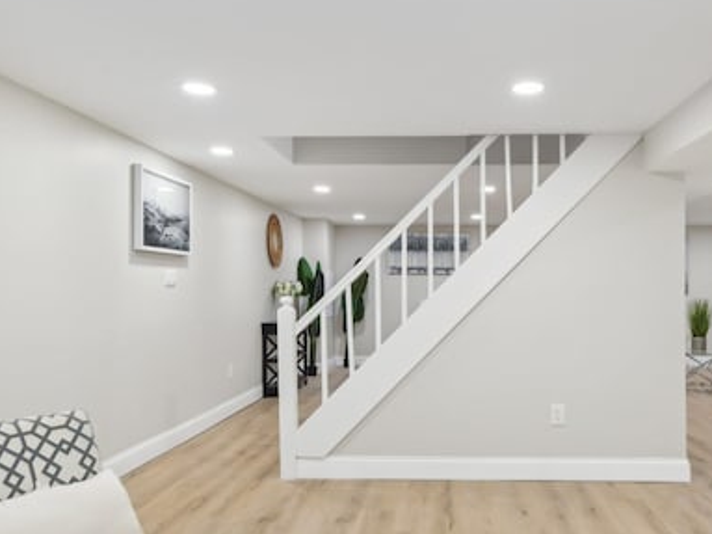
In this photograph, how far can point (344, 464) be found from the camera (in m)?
3.73

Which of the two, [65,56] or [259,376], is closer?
[65,56]

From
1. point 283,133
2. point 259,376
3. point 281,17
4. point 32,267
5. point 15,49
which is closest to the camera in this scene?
point 281,17

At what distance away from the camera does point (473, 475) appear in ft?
11.8

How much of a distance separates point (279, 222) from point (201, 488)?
12.7 feet

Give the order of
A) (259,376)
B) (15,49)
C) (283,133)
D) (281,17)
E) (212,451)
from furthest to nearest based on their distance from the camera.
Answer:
(259,376) > (212,451) > (283,133) > (15,49) > (281,17)

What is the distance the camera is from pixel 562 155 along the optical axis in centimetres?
354

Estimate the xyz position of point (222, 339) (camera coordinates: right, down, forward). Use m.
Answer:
(-1.19, 0.67, 5.47)

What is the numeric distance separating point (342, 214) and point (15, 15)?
5491mm

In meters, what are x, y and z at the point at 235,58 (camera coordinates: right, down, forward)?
(-0.50, -0.90, 2.60)

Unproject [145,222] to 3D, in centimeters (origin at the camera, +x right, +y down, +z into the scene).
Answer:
(-138, -30, 412)

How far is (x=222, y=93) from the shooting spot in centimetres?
306

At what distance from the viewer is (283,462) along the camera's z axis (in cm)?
377

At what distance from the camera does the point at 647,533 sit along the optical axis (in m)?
2.68

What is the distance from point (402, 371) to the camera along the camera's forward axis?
145 inches

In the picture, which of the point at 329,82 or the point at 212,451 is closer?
the point at 329,82

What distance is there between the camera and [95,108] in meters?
3.44

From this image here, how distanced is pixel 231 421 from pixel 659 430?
3664 millimetres

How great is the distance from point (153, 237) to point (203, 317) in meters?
1.09

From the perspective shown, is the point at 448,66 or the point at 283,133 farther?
the point at 283,133

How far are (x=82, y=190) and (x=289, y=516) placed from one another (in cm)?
219

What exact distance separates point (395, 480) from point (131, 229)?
239cm

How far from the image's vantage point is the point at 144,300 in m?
4.19
